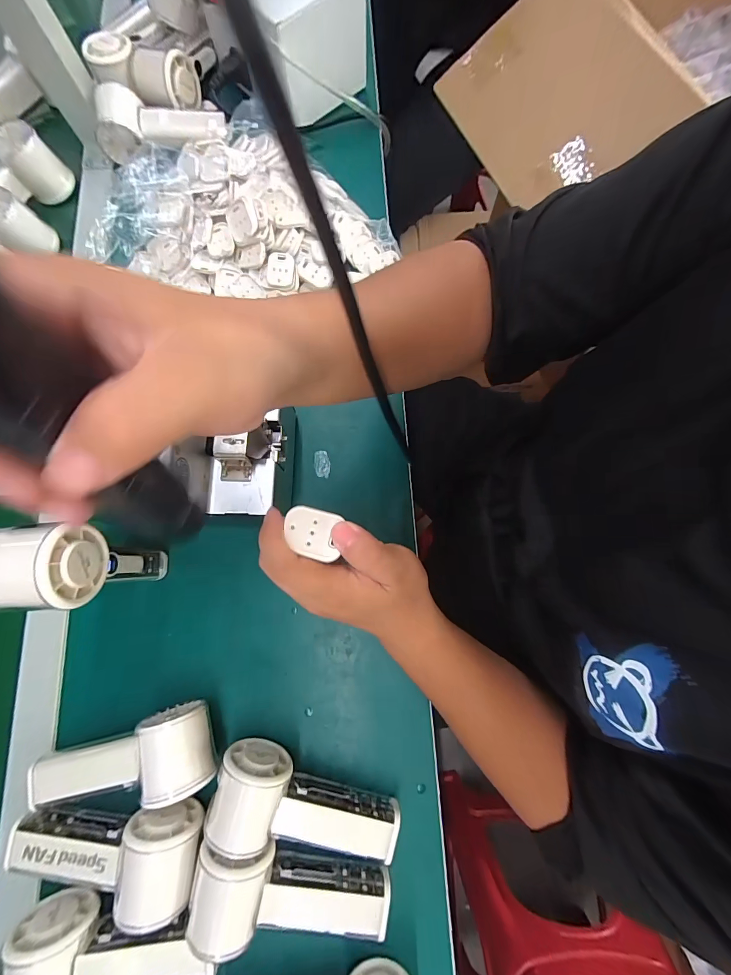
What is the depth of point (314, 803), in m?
0.281
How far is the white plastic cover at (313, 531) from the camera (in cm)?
22.5
